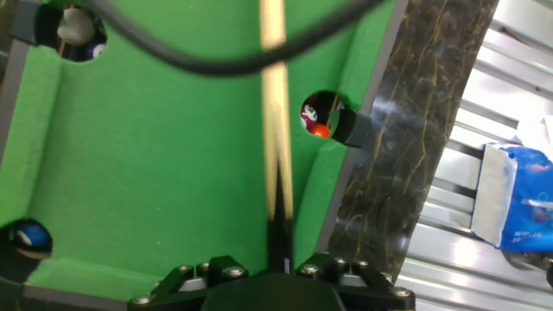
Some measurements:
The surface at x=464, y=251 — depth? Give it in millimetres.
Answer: 402 mm from the camera.
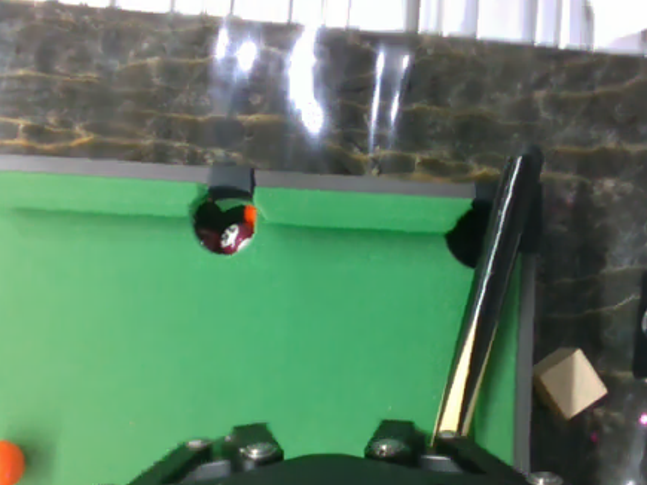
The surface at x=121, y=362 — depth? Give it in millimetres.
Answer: 367 mm from the camera.
